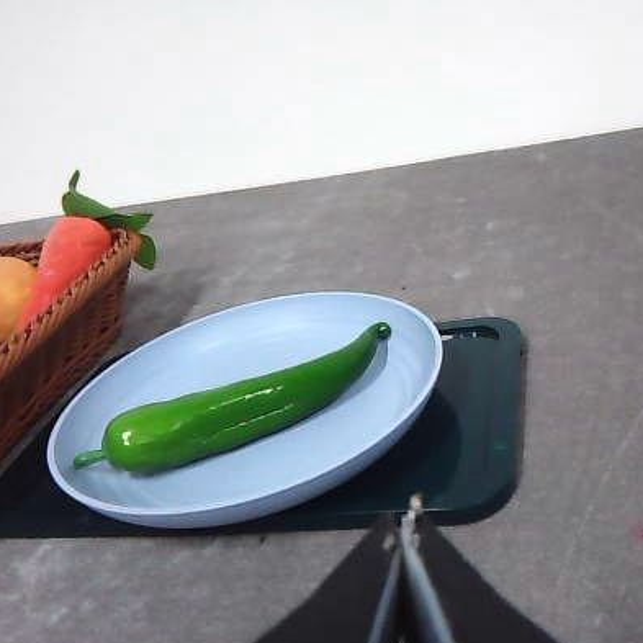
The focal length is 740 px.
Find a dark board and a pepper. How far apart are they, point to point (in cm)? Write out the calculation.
Dark board: pixel (480, 426), depth ≈ 35.0 cm
Pepper: pixel (234, 409), depth ≈ 35.5 cm
Offset in the image plane ≈ 11.8 cm
Depth offset = 35.5 - 35.0 = 0.5 cm
Straight-line distance = √(offset in the image plane² + depth offset²) = √(11.8² + 0.5²) = 11.8 cm
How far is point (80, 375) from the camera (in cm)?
47.9
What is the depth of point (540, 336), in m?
0.412
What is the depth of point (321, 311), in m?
0.439
